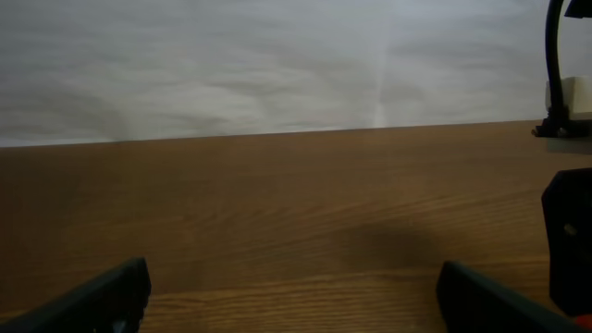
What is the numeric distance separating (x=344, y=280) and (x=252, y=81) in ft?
1.388

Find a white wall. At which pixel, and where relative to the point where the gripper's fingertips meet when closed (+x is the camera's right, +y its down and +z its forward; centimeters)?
(277, 64), offset (-2.4, -23.5, 48.4)

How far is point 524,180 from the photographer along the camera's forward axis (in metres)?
0.471

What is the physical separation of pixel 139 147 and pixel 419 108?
1.959ft

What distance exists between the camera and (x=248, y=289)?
300mm

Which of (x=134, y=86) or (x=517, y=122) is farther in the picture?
(x=517, y=122)

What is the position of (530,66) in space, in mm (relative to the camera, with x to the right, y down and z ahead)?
(518, -217, 638)

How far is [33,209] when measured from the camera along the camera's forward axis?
1.378 ft

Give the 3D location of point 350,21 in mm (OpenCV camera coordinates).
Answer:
(113, -271, 556)

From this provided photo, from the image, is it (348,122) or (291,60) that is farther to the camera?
(348,122)

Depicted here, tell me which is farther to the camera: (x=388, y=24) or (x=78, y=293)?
(x=388, y=24)

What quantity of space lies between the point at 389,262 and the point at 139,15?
0.550 meters

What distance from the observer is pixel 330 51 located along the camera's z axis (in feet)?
1.901

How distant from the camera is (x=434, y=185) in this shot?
0.464m

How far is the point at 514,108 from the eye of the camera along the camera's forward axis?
0.685 m

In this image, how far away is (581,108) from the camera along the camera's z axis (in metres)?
0.200

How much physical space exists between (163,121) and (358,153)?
396 millimetres

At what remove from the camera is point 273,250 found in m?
0.348
